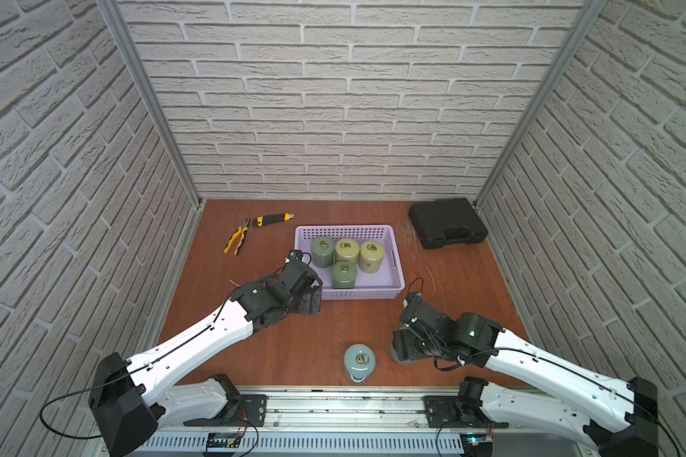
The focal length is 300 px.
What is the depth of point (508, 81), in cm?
89.1
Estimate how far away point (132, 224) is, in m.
0.856
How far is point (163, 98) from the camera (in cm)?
93.1
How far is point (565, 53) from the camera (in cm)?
80.5
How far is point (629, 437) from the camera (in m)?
0.399
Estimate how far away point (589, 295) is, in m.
0.752
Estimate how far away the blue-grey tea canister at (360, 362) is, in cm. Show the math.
Edges: (344, 362), (376, 362)
True span: about 8.1 cm
Span in the image = 376 - 344 = 32 px
Distance = focal length * true span / span in the image = 300 * 8.1 / 32 = 75.9 cm
